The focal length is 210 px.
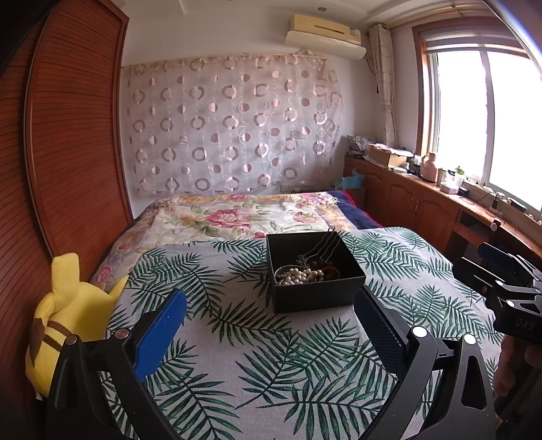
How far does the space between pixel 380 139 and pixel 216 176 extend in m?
1.822

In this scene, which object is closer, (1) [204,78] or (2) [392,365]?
(2) [392,365]

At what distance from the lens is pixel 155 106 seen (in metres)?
1.562

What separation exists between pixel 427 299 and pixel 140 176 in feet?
7.820

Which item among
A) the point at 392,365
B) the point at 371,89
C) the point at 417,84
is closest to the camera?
the point at 392,365

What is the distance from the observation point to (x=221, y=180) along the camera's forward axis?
2.076 m

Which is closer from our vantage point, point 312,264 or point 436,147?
point 312,264

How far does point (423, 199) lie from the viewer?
1.205m

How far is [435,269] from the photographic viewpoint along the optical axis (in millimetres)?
340

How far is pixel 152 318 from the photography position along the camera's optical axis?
78mm

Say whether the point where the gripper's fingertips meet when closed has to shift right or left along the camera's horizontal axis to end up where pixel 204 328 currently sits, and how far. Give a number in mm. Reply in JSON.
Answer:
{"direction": "left", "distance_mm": 88}

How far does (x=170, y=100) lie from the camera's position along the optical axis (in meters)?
1.579

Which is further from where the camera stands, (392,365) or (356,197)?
(356,197)

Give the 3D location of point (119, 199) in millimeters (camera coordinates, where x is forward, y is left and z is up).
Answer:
(1013, 914, 188)

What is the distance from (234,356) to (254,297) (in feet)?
0.339

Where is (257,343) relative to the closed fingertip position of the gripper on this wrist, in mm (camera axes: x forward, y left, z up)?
(102, 16, -105)

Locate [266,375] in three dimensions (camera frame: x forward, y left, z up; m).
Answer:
(0.193, 0.004, -0.162)

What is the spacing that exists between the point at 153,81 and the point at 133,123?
0.476 meters

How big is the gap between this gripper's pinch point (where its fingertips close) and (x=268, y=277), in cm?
21.8

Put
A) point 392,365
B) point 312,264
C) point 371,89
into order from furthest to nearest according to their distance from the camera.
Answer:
1. point 371,89
2. point 312,264
3. point 392,365

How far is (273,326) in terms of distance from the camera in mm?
256

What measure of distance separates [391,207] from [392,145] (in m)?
0.782

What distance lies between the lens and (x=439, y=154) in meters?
1.408

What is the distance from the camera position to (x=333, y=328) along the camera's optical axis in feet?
0.819

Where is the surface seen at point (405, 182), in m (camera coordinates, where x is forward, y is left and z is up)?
(1.369, -1.072, 0.383)

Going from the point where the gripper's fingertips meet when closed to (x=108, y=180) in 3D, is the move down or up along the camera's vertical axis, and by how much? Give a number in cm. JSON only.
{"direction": "up", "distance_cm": 31.1}

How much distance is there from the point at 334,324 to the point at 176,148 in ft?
6.892
